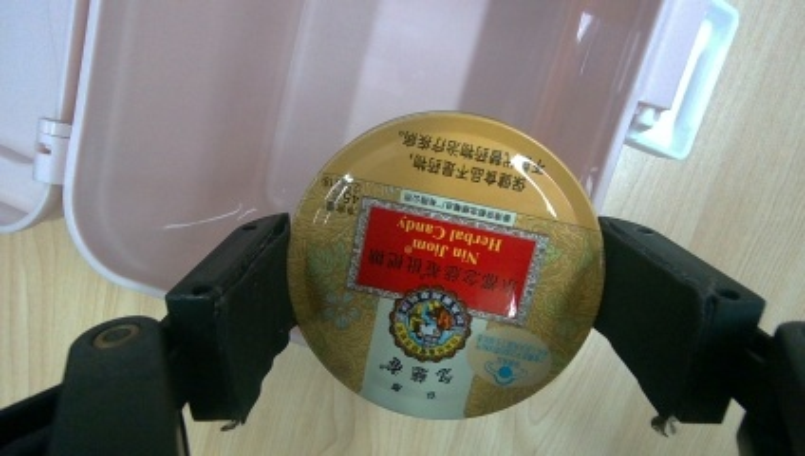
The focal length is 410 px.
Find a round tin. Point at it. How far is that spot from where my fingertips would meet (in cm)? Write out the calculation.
Where the fingertips would meet: pixel (437, 255), depth ≈ 11.4 cm
Round tin: pixel (445, 253), depth ≈ 8.6 cm
Ahead = object depth − fingertip depth = 8.6 − 11.4 = -2.8 cm
Right of the fingertips ≈ -0.1 cm
Down from the fingertips ≈ -0.2 cm
Total distance = √(ahead² + right² + down²) = √((-2.8)² + (-0.1)² + (-0.2)²) = 2.8 cm
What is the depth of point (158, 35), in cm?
14.7
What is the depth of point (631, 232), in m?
0.086
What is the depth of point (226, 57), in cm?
19.0
